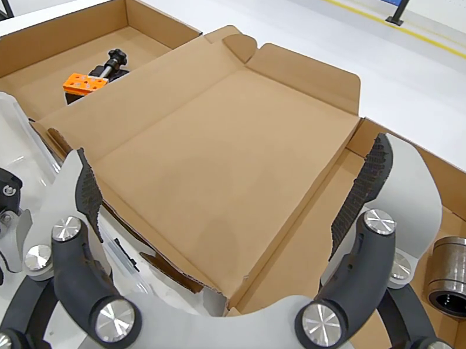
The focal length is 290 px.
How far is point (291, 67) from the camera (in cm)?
43.5
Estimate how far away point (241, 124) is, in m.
0.378
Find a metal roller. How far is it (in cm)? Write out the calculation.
Position in the image: (454, 277)
Edge pixels: (454, 318), (455, 236)
Apparent span = √((455 - 454)² + (318 - 236)²) = 82 px
Real span ≈ 8.3 cm
Depth = focal length · real span / apparent span = 290 · 8.3 / 82 = 29.4 cm
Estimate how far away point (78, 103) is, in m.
0.356
